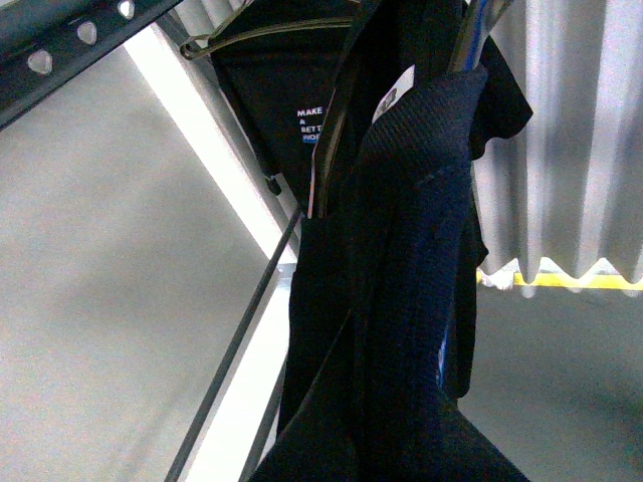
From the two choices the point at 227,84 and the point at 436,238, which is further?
the point at 227,84

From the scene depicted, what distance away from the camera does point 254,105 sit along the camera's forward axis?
0.84 m

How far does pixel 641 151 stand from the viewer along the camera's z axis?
1.02m

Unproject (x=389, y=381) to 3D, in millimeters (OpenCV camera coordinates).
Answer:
(11, 21, 63)

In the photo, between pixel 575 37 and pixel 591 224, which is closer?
pixel 575 37

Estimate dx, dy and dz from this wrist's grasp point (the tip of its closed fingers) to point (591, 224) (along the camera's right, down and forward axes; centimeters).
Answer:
(83.1, -8.8, 113.5)

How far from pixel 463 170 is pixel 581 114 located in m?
1.17

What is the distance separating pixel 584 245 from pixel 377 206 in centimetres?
151.3

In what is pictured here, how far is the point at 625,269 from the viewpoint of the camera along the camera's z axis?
4.246 ft

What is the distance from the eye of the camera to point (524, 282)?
4.971 ft

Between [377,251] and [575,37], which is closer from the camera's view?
[377,251]

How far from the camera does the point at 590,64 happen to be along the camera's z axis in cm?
90.5

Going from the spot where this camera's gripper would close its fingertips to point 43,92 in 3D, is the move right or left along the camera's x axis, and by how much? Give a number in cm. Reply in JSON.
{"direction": "left", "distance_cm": 21.6}

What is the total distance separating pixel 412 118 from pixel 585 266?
63.41 inches

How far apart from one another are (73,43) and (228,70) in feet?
1.69

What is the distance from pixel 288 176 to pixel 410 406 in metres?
0.94

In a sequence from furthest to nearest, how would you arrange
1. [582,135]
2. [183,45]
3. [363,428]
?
[582,135] > [183,45] > [363,428]

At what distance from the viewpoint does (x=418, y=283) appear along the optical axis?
0.205 ft

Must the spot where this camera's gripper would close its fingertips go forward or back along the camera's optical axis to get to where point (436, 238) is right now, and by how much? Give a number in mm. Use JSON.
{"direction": "back", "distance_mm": 38}

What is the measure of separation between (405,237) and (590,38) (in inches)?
42.73

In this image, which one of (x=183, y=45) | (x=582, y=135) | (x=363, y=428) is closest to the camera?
(x=363, y=428)

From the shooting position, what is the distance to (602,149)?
1.04 metres

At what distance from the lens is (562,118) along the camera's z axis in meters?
1.01

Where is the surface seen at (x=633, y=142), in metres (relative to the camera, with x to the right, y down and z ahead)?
(0.796, -0.267, 1.012)

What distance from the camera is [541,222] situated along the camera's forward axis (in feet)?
4.22

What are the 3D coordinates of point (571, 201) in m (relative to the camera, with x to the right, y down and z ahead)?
(0.748, -0.136, 1.190)

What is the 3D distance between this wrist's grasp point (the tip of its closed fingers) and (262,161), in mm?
872
